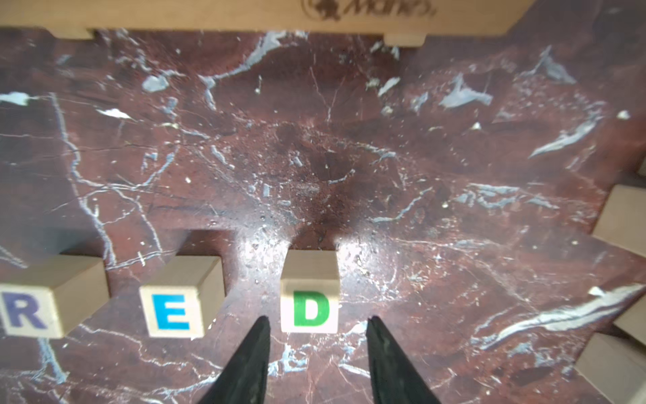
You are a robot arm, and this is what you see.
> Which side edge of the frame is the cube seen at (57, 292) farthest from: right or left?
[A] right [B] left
A
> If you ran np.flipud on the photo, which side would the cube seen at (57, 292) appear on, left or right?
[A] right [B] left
B
